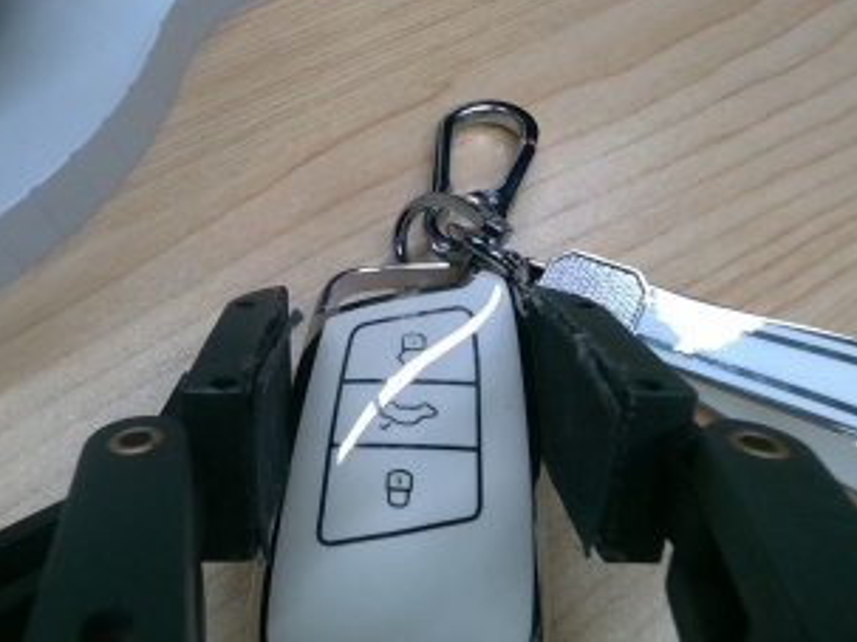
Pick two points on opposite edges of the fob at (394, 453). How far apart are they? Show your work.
Real span: about 3.2 cm
Edges: (295, 453), (527, 453)
Apparent span = 527 - 295 = 232 px
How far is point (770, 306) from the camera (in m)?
0.12
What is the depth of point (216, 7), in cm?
15.4
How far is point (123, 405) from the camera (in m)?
0.11
